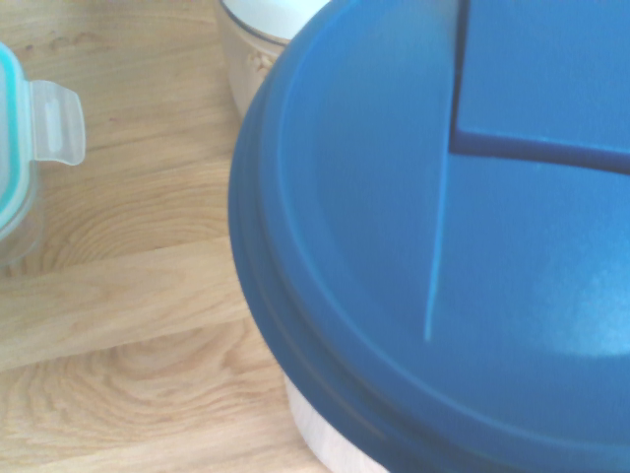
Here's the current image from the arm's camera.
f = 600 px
Tell me if point (227,102) is nearer to the camera than 20cm. No
Tell me if point (224,110) is nearer to the camera than 20cm. No
Tell me if point (144,322) is nearer to the camera than 40cm. Yes
